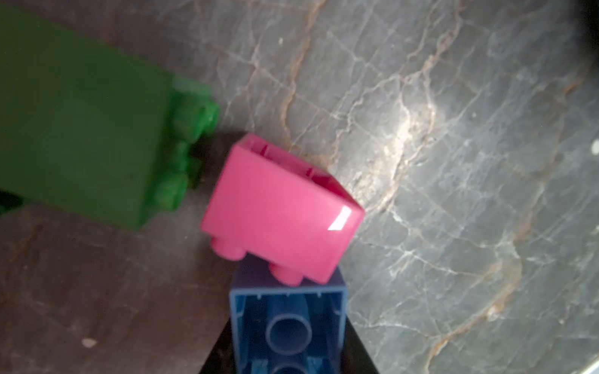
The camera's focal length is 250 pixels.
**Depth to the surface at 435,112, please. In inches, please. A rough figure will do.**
3 inches

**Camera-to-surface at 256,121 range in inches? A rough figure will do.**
3 inches

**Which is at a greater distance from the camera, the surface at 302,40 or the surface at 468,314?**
The surface at 468,314

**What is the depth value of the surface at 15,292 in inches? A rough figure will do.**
3 inches

